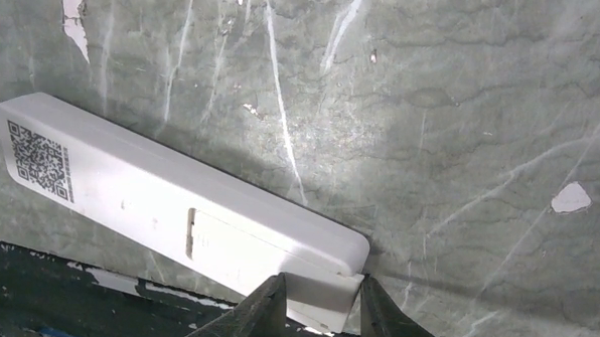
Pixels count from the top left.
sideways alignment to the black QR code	left by 4.3 inches
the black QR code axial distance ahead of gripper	1.8 inches
